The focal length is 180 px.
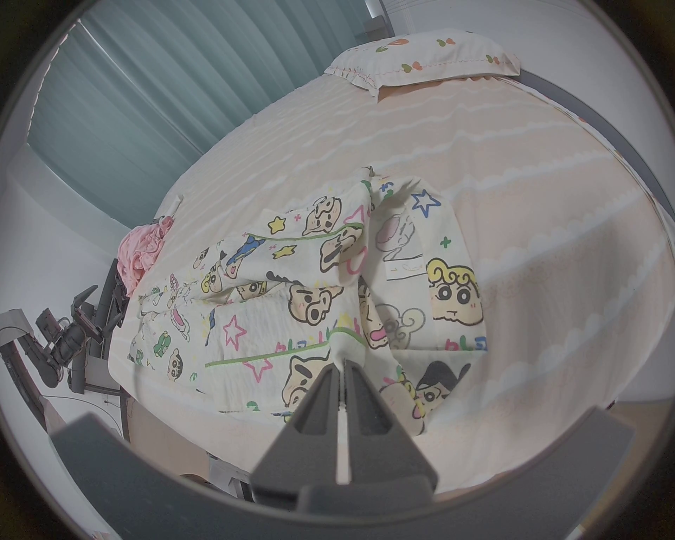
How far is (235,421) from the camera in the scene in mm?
133

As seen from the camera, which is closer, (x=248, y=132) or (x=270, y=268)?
(x=270, y=268)

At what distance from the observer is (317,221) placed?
0.15m

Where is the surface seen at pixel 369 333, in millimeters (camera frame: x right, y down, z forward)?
(19, 36, 101)

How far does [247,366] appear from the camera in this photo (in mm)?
115

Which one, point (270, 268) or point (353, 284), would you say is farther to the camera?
point (270, 268)

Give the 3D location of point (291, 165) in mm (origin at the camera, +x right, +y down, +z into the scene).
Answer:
(-75, -175, 272)

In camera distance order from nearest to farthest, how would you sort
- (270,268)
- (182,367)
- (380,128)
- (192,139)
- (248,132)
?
1. (270,268)
2. (182,367)
3. (380,128)
4. (248,132)
5. (192,139)

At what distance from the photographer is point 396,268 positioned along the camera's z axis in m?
0.14

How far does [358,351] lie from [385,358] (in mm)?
16

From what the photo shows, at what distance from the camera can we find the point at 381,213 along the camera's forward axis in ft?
0.52

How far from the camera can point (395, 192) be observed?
0.443 feet

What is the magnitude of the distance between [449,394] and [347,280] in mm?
100

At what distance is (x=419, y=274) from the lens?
12.6 centimetres

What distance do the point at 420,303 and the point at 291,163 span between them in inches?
11.39

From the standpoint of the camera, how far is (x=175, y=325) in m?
0.20

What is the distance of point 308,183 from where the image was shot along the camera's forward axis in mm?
228

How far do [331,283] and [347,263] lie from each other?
0.02 m

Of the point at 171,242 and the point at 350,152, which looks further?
the point at 171,242

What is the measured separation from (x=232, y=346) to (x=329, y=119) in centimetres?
42.1

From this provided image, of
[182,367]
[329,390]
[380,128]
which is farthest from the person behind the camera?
[380,128]

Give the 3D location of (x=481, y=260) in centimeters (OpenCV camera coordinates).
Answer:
(10.5, -0.8, 11.2)

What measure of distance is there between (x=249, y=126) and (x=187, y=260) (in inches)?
30.87
